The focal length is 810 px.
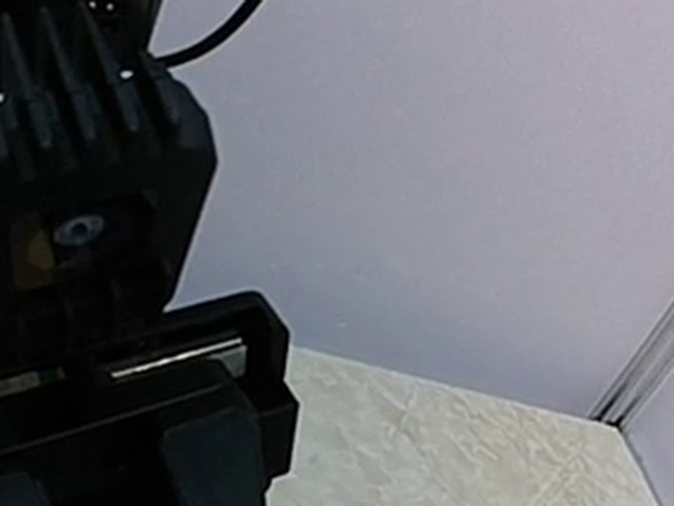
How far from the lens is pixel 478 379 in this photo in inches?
32.64

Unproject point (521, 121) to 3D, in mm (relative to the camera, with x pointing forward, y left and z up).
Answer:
(684, -160, 114)

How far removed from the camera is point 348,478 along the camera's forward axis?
0.575 m

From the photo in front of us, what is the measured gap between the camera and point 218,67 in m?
0.620

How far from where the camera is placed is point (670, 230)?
76.7 centimetres

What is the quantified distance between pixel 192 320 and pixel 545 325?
684mm

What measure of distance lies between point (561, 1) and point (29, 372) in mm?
589

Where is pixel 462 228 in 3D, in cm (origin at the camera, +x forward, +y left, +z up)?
(73.0, -11.4, 2.3)

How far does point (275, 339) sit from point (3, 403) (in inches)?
2.42

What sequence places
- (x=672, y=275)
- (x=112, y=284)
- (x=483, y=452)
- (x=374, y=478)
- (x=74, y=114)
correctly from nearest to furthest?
(x=74, y=114), (x=112, y=284), (x=374, y=478), (x=483, y=452), (x=672, y=275)

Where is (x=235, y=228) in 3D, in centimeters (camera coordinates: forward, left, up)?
(69.5, 8.8, 2.2)

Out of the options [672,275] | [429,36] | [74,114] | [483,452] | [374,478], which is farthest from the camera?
[672,275]

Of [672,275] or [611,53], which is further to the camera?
[672,275]

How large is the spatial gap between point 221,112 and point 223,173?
5.5 centimetres

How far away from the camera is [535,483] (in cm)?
67.4

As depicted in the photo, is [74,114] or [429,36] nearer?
[74,114]

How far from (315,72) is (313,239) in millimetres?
154

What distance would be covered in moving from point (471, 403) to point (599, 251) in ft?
0.642

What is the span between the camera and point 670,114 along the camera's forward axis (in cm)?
70.1

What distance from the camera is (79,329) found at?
11.8 centimetres

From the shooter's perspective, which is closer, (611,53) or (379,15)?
(379,15)

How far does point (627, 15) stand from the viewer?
64.6 centimetres

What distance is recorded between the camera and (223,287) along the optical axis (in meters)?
0.725
